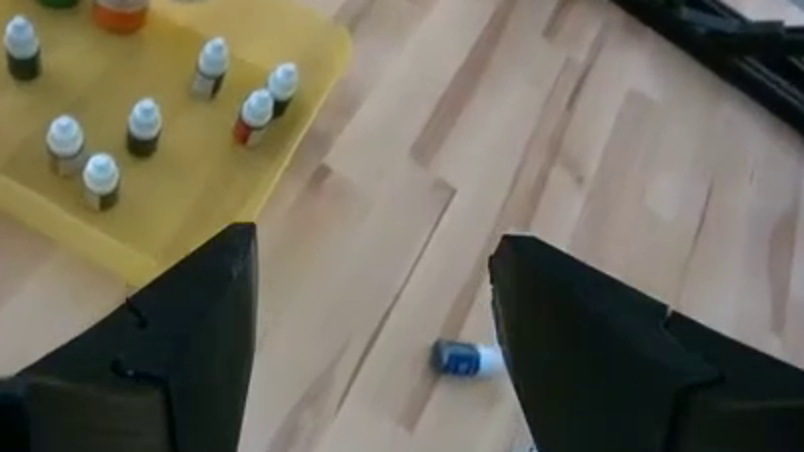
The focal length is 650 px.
(1) fingertips to the yellow tray at <201, 187> under 12 centimetres? (yes/no)
Solution: No
(2) If the gripper moves 30 centimetres in the direction it points, is it still short of the white cap at <63, 133>, or not? (yes/no)
Solution: No
(3) Left or right: where is the white cap at <63, 133> relative to the jaws?
Solution: Pretty sure it's left.
